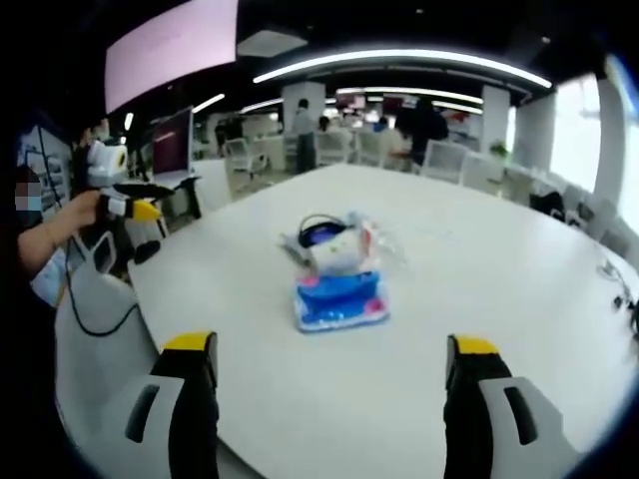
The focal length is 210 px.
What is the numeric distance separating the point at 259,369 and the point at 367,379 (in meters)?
0.135

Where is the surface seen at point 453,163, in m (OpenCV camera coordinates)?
(1.285, -0.837, 1.803)

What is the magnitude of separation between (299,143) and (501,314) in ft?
11.755

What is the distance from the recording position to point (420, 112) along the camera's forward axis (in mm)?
2185

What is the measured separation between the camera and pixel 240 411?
170mm

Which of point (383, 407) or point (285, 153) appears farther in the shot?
point (285, 153)

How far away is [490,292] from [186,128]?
3.035ft

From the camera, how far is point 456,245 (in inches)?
17.40

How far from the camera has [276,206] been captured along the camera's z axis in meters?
0.668

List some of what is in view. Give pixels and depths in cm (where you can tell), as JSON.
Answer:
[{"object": "table", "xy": [469, 300], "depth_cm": 29.9}, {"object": "cable box", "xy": [315, 235]}, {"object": "blue packet", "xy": [339, 300], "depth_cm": 30.1}, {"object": "cup", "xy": [336, 255], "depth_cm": 34.4}]

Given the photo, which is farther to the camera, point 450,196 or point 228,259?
point 450,196

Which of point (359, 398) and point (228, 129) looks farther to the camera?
point (228, 129)

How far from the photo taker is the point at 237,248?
1.511 ft

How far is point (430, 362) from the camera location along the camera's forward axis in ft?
0.720

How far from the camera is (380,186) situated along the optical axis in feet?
2.701

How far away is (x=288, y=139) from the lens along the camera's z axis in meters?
3.789

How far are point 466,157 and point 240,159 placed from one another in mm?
3093

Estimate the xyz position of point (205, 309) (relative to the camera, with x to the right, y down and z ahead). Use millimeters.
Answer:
(-211, 112, 303)
